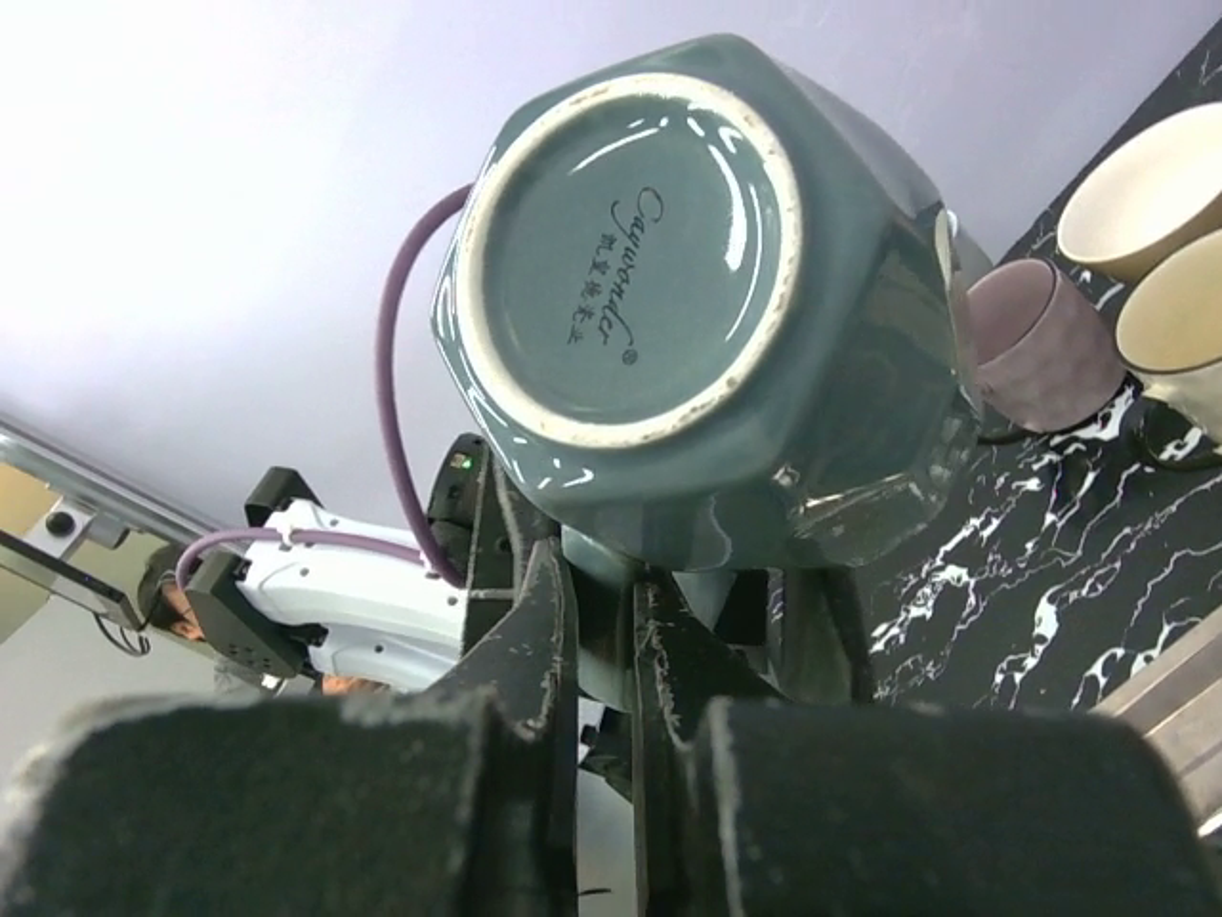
(1) Give your best guess for how wide the mug seen at 701,335 is.
1. 4.1in 2. 1.5in 3. 2.5in 4. 6.8in
Solution: 3.
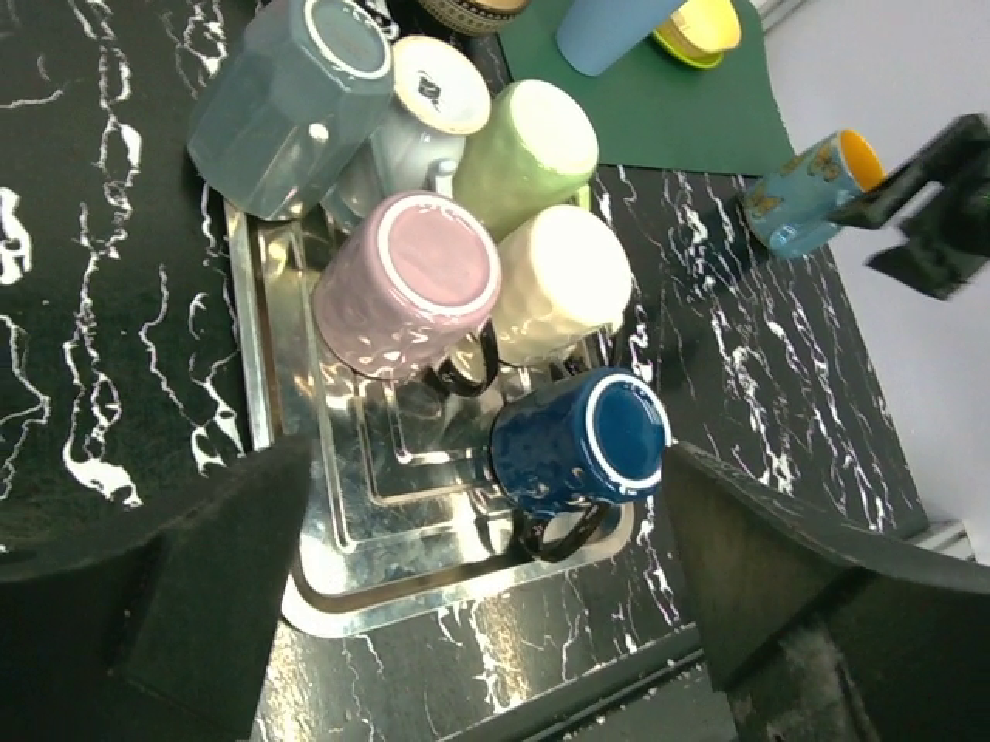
(2) Give your best guess for how wide the glossy dark blue ceramic mug seen at 579,447 is.
1. 2.7in 2. 4.5in 3. 1.6in
Solution: 2.
